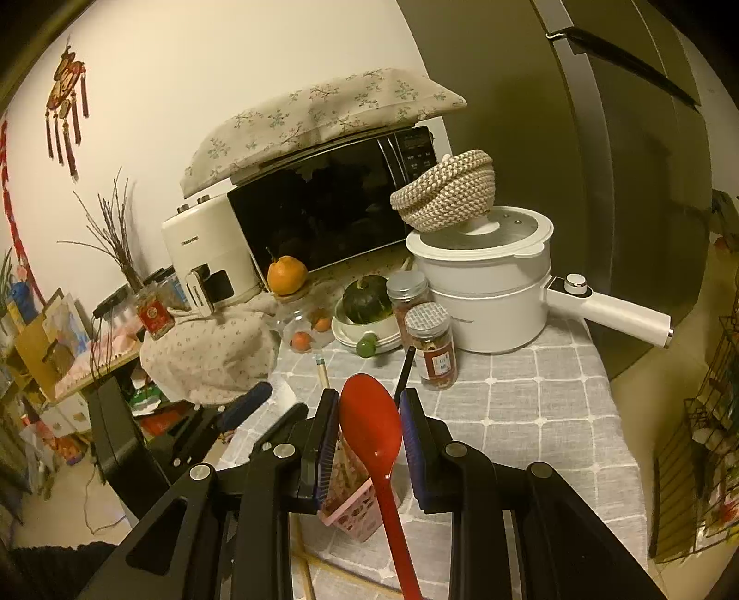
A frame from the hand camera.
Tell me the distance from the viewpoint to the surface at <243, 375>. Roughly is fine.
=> About 0.70 meters from the camera.
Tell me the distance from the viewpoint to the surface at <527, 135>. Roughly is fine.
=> About 0.43 meters from the camera.
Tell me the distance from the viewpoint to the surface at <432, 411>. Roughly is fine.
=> About 0.37 meters from the camera.
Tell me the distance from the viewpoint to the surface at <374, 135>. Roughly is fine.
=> About 0.48 meters from the camera.
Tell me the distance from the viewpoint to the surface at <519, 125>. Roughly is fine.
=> About 0.43 meters from the camera.
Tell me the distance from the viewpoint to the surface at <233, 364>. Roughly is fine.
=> About 0.67 meters from the camera.
